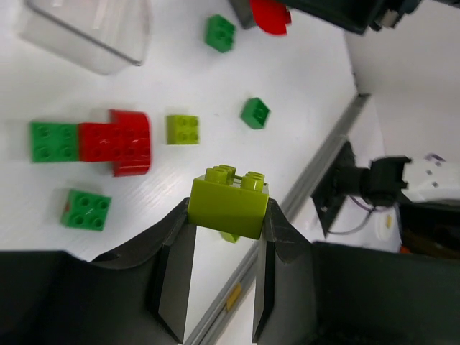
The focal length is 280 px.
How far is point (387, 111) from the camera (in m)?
0.74
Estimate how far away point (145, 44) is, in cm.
28.9
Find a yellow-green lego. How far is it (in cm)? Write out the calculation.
Pixel: (227, 203)
Edges: (191, 191), (266, 208)
Size in the image = √((266 − 191)² + (208 − 191)²) = 77 px
Real size ≈ 3.4 cm
Distance from the camera = focal length × real size / size in the image = 280 × 3.4 / 77 = 12.4 cm
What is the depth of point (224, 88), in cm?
37.0
